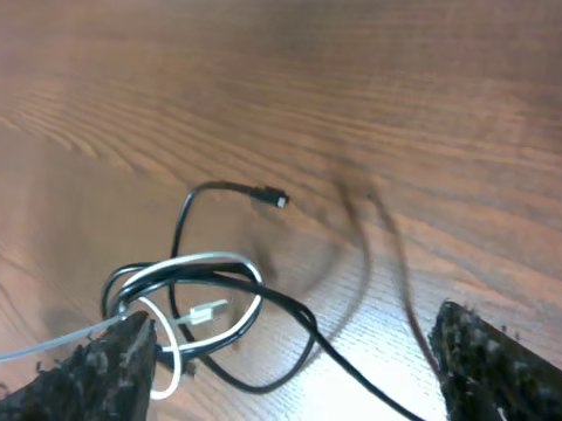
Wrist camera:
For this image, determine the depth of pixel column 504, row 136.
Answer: 22.1 cm
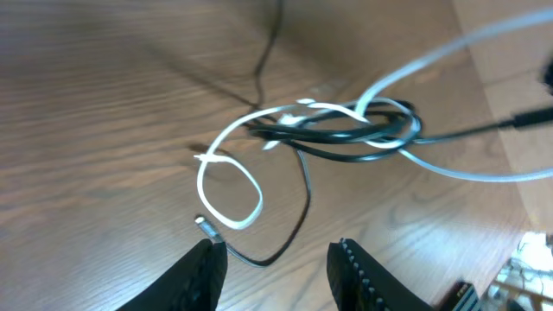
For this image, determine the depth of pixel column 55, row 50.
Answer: 27.0 cm
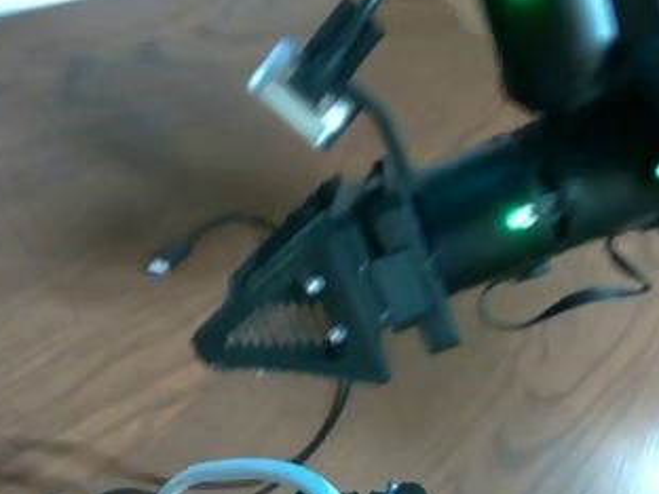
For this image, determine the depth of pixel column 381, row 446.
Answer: 51.0 cm
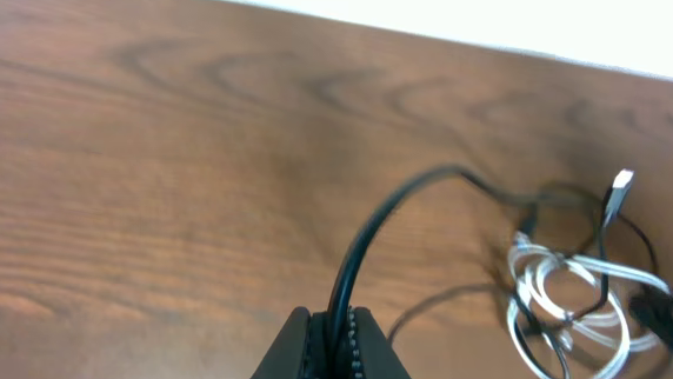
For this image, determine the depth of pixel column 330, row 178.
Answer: 39.1 cm
